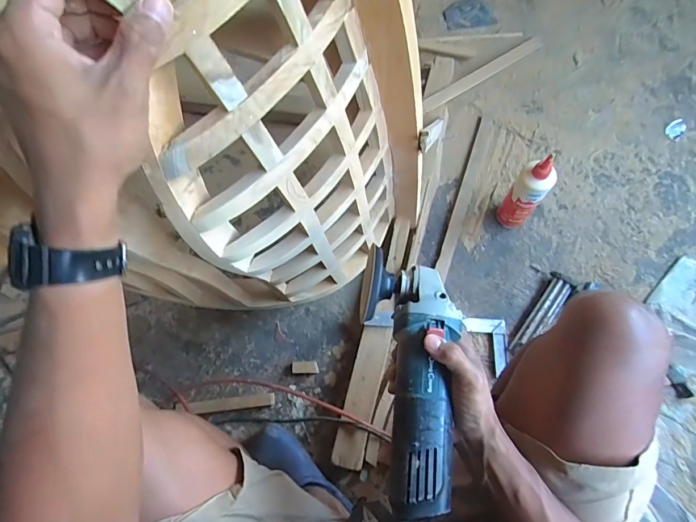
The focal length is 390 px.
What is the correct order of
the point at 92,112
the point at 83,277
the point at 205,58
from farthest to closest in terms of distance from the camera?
the point at 205,58
the point at 83,277
the point at 92,112

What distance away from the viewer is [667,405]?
0.727m

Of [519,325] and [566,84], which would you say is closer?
[519,325]

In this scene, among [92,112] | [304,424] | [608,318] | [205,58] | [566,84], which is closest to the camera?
[92,112]

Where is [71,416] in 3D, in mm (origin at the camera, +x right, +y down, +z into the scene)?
(-166, 93, 235)

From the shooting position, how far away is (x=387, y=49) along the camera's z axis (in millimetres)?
421

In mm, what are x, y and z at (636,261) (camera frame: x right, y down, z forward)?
(608, 1, 826)

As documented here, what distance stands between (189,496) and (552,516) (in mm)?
371

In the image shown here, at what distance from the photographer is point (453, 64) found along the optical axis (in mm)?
1003

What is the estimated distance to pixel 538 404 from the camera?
403 millimetres

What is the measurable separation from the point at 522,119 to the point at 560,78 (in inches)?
6.23

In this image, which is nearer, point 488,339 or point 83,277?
point 83,277

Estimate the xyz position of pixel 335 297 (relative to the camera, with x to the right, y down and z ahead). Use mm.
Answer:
(-28, 80, 851)

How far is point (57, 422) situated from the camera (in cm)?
23.1

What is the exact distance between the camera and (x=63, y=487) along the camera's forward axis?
231mm

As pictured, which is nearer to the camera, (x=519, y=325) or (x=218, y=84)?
(x=218, y=84)

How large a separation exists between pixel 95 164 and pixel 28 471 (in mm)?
182

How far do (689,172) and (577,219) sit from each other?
27.7 cm

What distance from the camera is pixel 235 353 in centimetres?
83.8

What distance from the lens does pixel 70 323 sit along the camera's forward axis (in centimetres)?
23.2

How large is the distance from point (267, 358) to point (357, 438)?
0.802 ft

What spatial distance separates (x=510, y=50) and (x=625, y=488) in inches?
40.85

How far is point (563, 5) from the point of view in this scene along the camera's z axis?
105.3 centimetres
